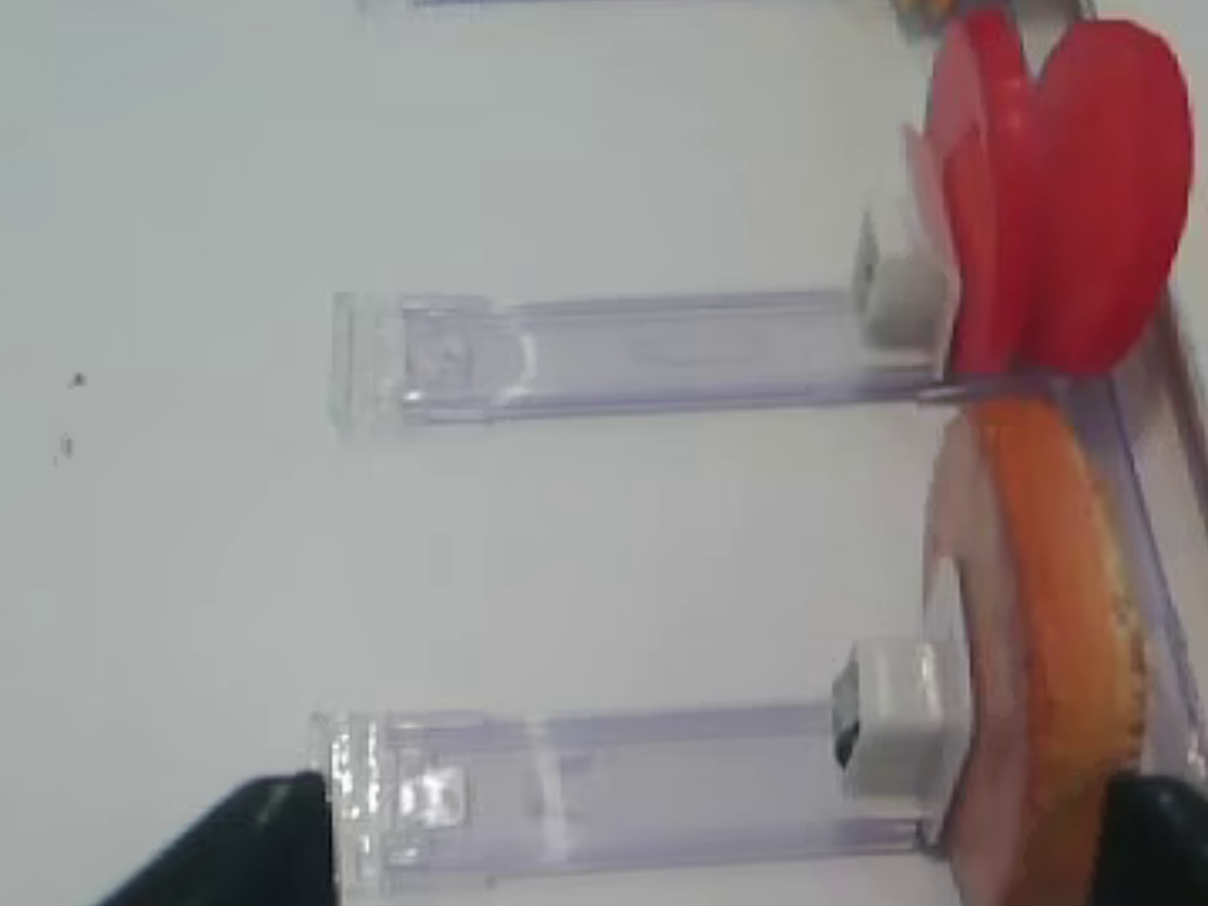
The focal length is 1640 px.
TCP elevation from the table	205 mm
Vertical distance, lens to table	321 mm
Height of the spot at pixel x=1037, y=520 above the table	98 mm
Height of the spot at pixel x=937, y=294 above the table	35 mm
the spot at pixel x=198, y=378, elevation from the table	0 mm
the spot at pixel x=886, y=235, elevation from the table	42 mm
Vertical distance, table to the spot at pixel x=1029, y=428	94 mm
